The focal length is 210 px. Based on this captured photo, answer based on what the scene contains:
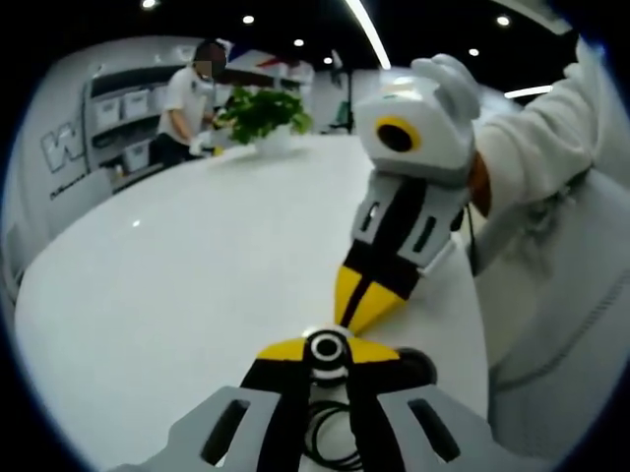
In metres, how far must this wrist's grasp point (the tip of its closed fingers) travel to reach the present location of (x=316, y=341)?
0.009

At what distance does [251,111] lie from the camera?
1.955ft

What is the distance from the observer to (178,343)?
0.417 ft

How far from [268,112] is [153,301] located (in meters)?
0.684

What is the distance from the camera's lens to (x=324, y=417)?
0.093 meters

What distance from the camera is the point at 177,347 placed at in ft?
0.407

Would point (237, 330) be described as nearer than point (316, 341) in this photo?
No

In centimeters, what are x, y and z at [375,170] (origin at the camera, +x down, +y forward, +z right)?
(-6.0, 16.5, 4.5)

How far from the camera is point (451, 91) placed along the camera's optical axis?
7.8 cm

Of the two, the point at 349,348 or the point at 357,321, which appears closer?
the point at 349,348

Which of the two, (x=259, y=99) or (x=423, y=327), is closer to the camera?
(x=423, y=327)

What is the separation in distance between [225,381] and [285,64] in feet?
13.198

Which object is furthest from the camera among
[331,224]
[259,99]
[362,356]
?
[259,99]

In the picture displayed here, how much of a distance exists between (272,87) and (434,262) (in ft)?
12.839

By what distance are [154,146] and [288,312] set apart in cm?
235.4

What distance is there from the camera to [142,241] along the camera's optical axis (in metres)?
0.257

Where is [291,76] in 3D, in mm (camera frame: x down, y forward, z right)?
(-2989, 2880, -553)

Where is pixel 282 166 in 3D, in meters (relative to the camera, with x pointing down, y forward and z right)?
(-0.233, 0.614, -0.126)

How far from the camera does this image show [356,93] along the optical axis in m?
4.021

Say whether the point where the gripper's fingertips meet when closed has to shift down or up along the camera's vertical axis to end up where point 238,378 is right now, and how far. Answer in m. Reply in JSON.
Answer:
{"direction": "down", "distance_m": 0.036}

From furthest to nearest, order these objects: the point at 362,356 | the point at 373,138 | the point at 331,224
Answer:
the point at 331,224, the point at 373,138, the point at 362,356

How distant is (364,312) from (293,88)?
424.2cm

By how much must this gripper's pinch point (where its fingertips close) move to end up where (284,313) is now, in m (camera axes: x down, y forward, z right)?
(0.001, 0.050, -0.035)

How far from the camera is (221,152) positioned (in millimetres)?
1007

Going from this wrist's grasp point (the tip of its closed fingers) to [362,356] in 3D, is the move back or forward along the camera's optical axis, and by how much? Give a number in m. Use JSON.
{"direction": "back", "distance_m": 0.027}

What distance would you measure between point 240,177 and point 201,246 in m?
0.339

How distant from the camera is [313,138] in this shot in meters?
1.409
